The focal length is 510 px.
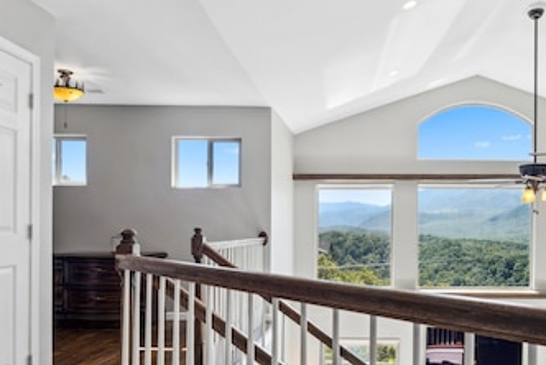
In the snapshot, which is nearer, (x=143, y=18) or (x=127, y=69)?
(x=143, y=18)

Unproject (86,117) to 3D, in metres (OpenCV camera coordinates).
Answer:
(-2.06, -0.71, 6.40)

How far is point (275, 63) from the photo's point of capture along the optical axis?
459 cm

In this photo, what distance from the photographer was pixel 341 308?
119 centimetres

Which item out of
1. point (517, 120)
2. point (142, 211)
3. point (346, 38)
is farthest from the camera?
point (517, 120)

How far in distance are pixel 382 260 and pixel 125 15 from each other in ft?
17.6

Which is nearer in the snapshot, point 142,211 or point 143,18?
point 143,18

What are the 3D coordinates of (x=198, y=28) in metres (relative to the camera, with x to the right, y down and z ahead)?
(-0.48, -1.04, 3.78)

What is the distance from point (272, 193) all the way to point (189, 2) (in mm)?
3003

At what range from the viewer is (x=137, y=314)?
219cm

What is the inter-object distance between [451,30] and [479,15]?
30 centimetres

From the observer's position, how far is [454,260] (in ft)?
25.1

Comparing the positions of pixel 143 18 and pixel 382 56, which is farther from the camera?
pixel 382 56

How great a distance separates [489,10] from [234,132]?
9.82 feet

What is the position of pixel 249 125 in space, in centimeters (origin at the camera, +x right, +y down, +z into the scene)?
(-23, -63, 607)

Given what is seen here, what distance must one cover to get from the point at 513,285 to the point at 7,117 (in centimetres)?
697

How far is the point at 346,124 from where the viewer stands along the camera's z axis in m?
7.94

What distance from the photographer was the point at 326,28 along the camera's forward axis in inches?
162

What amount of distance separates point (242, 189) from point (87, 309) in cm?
207

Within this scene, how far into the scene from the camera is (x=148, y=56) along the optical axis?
4.48 m

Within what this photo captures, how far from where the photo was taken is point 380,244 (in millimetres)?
7786

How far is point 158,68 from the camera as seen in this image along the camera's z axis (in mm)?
4783

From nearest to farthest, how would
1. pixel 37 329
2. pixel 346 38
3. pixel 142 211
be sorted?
pixel 37 329 < pixel 346 38 < pixel 142 211
